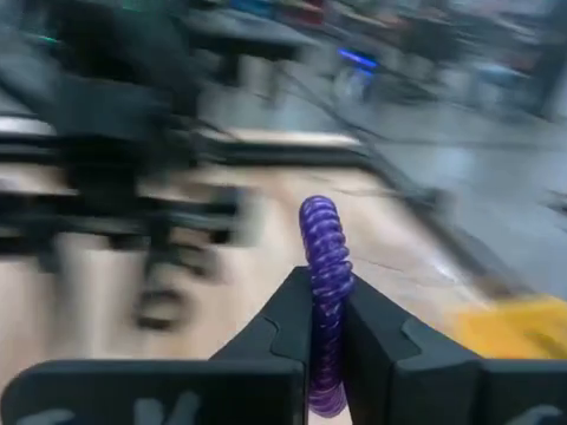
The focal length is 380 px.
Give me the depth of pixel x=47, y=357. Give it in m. Estimated at 0.316 meters.
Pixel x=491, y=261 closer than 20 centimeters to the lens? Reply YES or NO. NO.
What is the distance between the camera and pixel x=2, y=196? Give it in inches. 8.4 inches from the camera.
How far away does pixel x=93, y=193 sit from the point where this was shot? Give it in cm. Somewhere near 22.6 centimeters.
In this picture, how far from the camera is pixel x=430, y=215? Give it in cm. It's roughly 60.8 centimeters from the lens.
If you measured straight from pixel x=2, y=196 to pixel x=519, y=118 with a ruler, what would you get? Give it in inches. approx 199.3 inches
